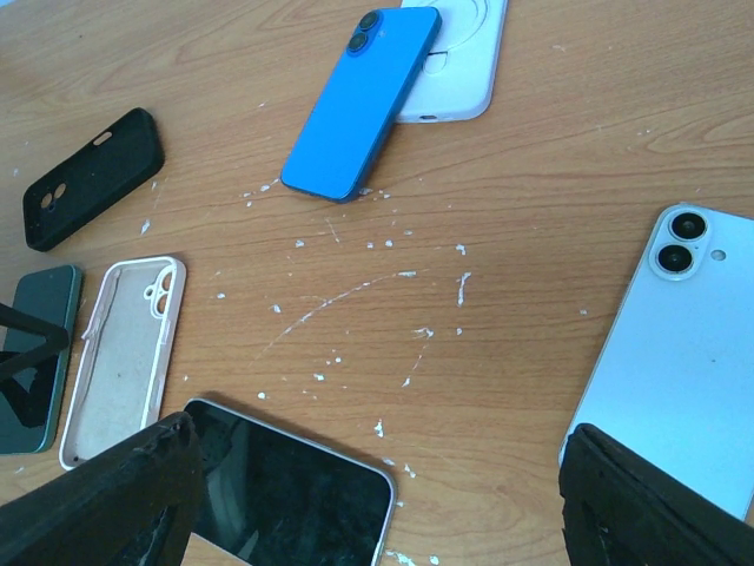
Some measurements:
Which direction, right or left, would a robot push the black case at (106, 170) to get it to the blue phone at (351, 118)?
Answer:
right
which way vertically in the image should the gripper go to back away from the blue phone at (351, 118), down or up?
Answer:
down
